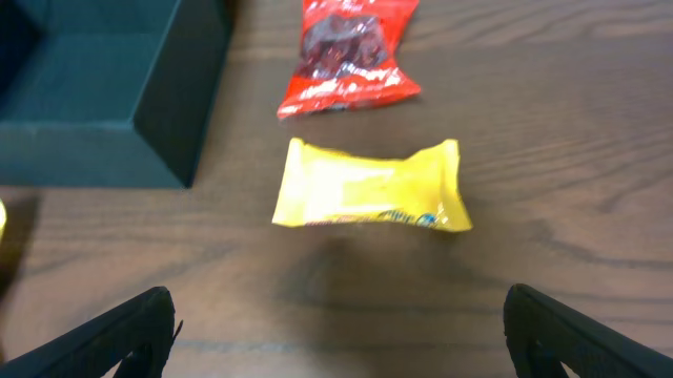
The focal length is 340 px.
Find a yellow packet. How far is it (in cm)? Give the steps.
Location: (342, 188)
Opposite edges: (282, 183), (457, 185)
Size in the image = √((457 - 282)² + (185 - 183)²) = 175 px
True size ≈ 12.1 cm
Depth = focal length × true size / size in the image = 340 × 12.1 / 175 = 23.5 cm
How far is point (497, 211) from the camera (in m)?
0.24
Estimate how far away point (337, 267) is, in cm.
22.6
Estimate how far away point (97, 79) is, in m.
0.31
